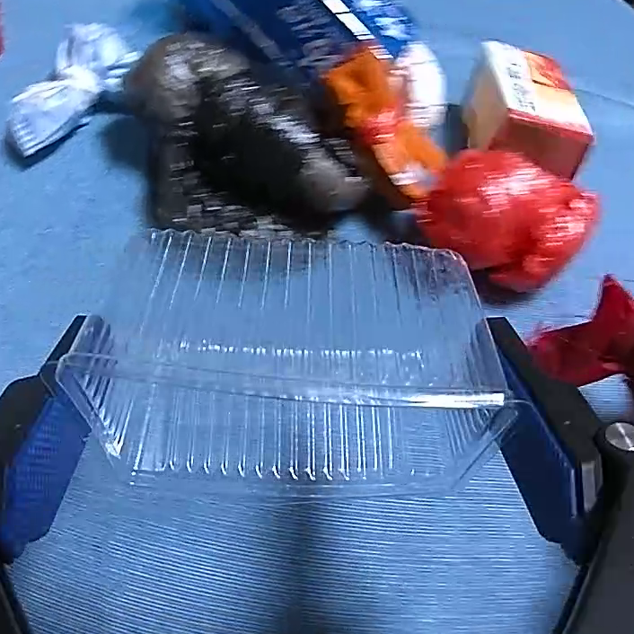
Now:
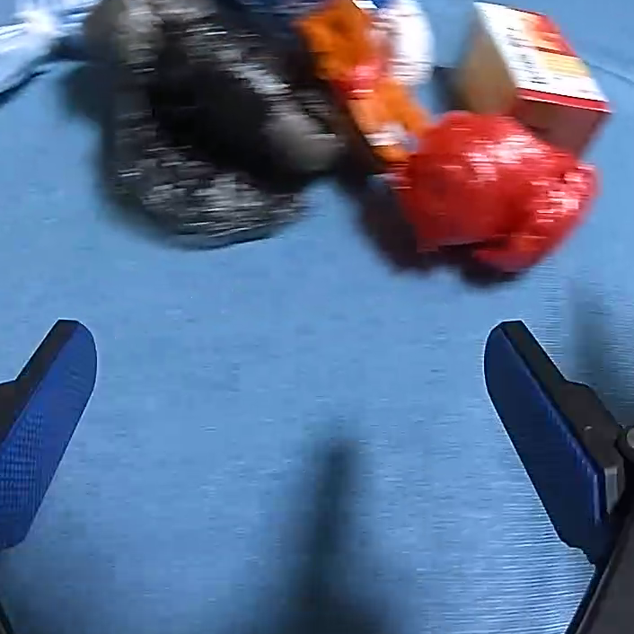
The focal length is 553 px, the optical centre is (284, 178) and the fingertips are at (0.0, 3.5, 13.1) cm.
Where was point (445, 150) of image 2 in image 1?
[462, 185]
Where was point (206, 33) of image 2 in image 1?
[242, 89]
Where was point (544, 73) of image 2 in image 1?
[537, 103]
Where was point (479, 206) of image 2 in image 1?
[494, 235]
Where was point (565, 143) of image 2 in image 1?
[563, 171]
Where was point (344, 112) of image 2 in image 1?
[369, 156]
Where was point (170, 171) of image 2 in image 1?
[213, 215]
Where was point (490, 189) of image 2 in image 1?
[503, 218]
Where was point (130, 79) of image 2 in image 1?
[175, 132]
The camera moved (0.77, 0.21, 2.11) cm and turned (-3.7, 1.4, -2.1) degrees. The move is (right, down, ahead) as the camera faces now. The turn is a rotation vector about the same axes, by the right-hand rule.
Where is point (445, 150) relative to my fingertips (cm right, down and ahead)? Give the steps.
Same point in image 1: (462, 185)
Lens distortion: small
Corrected for the turn = (462, 185) rotated by (3.7, -1.4, 2.1) degrees = (448, 156)
Shift in y = 156 - 150 = 6 px, too small to triangulate
Depth by eye ≈ 18.3 cm
Right of the camera ≈ 5.5 cm
Down from the camera ≈ -1.0 cm
Offset = (right, down, depth) - fingertips = (5.5, -1.0, 18.3) - (0.0, 3.5, 13.1) = (5.5, -4.5, 5.2) cm
Between the fingers? no
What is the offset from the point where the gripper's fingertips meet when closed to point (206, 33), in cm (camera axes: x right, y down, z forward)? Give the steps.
Same point in image 1: (242, 89)
Lens distortion: small
Corrected for the turn = (242, 89) rotated by (3.7, -1.4, 2.1) degrees = (232, 50)
Shift in x = 232 - 206 = 26 px
Pixels from centre = 232 - 284 = -52 px
Depth = (focal length * move right - pixels from centre * move ahead) / shift = (553 * 0.77 - (-52) * 2.11) / 26 = (425.81 - (-109.72)) / 26 = 535.53 / 26 = 20.6 cm
Right of the camera ≈ -3.0 cm
Down from the camera ≈ -5.6 cm
Offset = (right, down, depth) - fingertips = (-3.0, -5.6, 20.6) - (0.0, 3.5, 13.1) = (-3.0, -9.1, 7.5) cm
Between the fingers? no
